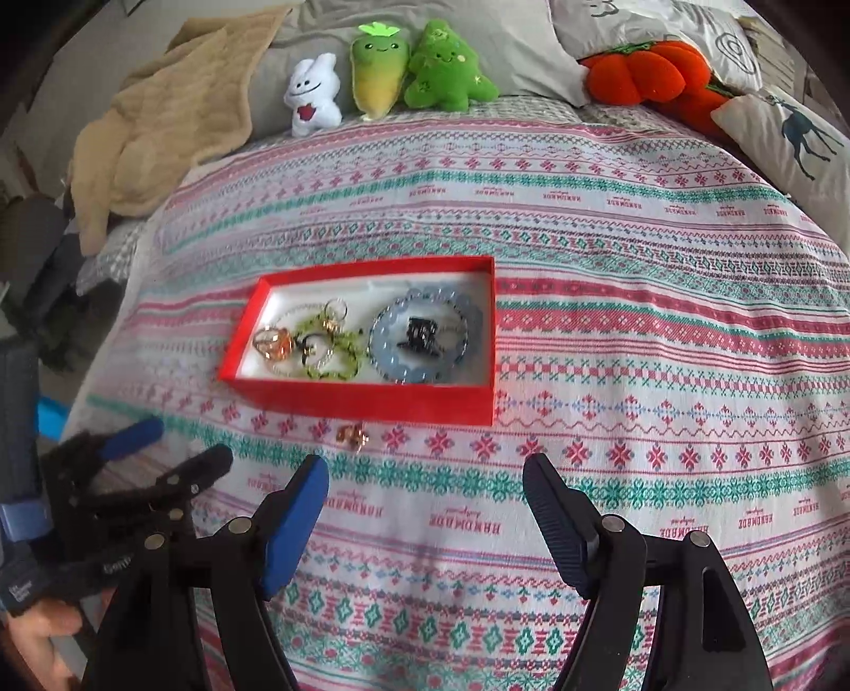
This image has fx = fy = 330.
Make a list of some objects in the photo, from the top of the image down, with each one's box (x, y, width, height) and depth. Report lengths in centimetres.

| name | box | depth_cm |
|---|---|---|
| red box | [219, 256, 277, 169] | 17.7 |
| blue bead bracelet | [369, 285, 114, 98] | 19.0 |
| green bracelet | [294, 306, 72, 75] | 21.1 |
| black hair clip | [397, 317, 47, 41] | 18.6 |
| gold hair clip | [336, 423, 33, 30] | 21.3 |

